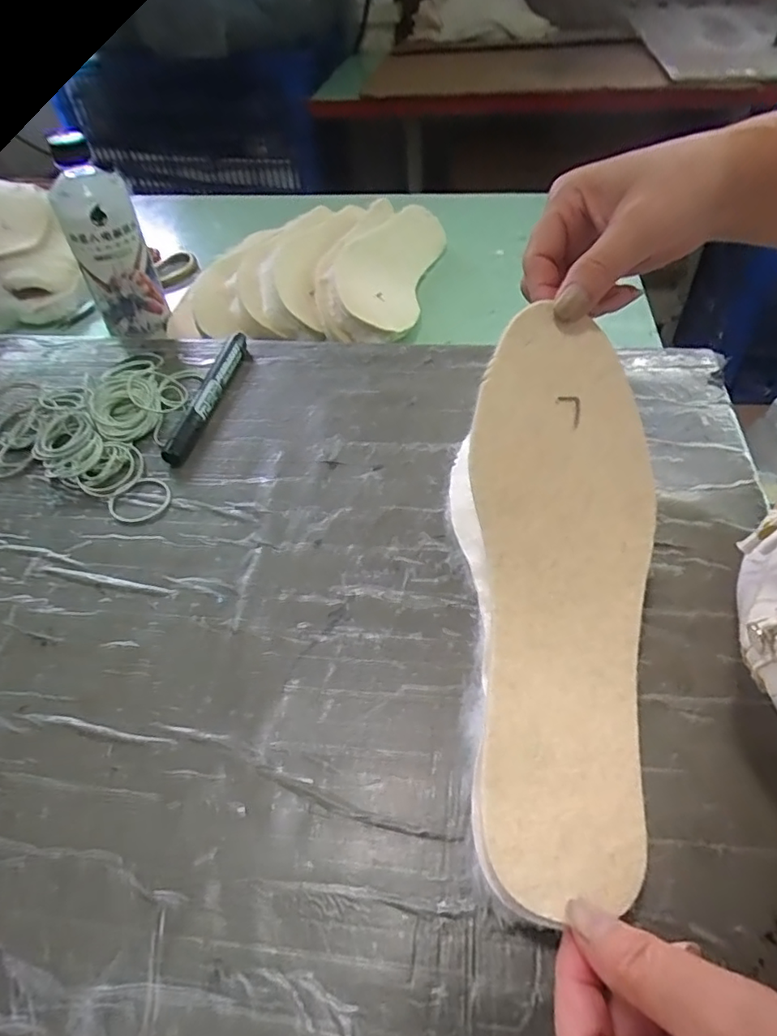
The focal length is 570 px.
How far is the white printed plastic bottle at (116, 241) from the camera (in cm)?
56.1
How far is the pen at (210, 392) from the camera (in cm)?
45.7
